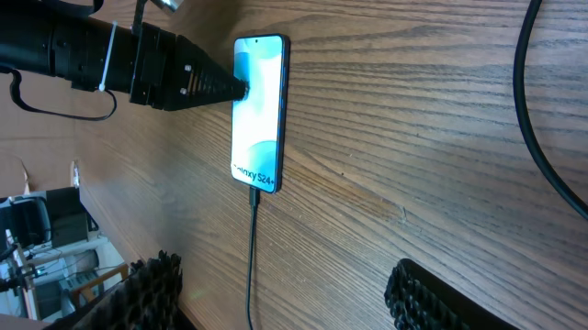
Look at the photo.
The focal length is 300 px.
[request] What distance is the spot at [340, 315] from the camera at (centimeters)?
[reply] Roughly 28.8 cm.
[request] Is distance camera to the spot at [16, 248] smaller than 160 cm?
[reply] No.
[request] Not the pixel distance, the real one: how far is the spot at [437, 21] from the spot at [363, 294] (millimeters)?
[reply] Roughly 228 mm.
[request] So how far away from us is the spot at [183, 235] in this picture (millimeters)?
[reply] Roughly 473 mm.
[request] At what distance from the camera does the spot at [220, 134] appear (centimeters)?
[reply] Roughly 37.2 cm.
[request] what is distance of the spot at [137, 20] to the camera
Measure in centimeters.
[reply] Roughly 25.0 cm.
